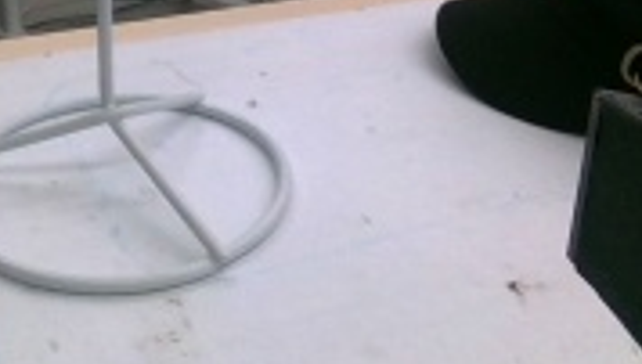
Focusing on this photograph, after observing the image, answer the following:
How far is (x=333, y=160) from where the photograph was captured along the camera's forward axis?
0.343 meters

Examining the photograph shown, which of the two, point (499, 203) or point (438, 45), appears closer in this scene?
point (499, 203)

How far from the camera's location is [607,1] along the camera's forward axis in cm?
36.5

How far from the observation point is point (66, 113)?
13.98 inches

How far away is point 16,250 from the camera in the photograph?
10.76 inches

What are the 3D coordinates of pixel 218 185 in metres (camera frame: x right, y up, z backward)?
(-0.043, -0.001, -0.320)

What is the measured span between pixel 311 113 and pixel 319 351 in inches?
5.99

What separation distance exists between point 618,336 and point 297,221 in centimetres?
11.2

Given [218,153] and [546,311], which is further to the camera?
[218,153]

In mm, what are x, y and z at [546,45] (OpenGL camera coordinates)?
(105, 66, -387)

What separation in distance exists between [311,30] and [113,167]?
7.19 inches

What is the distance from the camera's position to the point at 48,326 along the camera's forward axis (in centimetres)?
24.6

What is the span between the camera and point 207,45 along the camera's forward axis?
43.4 centimetres

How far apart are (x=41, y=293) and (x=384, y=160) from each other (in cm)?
15.6

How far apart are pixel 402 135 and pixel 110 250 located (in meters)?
0.150

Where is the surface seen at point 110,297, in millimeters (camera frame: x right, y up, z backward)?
(-70, -38, -259)

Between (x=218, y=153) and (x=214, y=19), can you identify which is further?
(x=214, y=19)

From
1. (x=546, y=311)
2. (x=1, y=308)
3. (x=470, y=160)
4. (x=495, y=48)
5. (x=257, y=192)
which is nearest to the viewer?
(x=1, y=308)

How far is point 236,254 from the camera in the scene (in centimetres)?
28.1

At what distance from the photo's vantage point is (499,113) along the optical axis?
0.390 metres

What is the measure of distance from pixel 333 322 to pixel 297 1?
298 mm

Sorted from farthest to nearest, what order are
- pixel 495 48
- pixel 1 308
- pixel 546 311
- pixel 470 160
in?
1. pixel 495 48
2. pixel 470 160
3. pixel 546 311
4. pixel 1 308

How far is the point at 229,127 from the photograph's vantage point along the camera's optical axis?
0.359 metres
